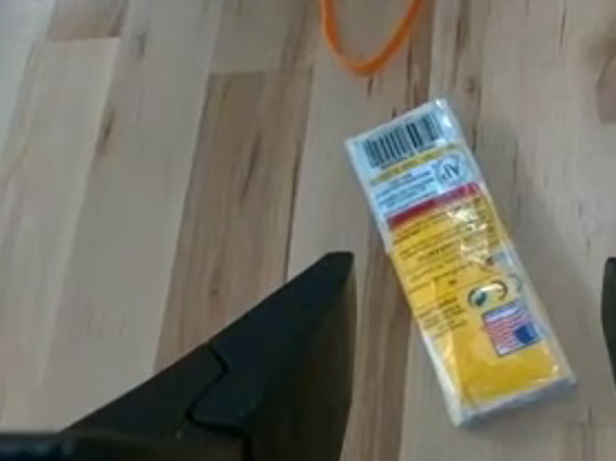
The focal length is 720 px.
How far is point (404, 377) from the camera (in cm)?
22.1
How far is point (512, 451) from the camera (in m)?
0.206
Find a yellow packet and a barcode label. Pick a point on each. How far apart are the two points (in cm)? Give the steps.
Yellow packet: pixel (493, 346), depth: about 20.4 cm
Barcode label: pixel (411, 136), depth: about 23.2 cm
Offset across the image: about 6.6 cm
Depth offset = 23.2 - 20.4 = 2.8 cm
Straight-line distance = sqrt(offset across the image^2 + depth offset^2) = sqrt(6.6^2 + 2.8^2) = 7.2 cm
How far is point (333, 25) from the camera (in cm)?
27.0
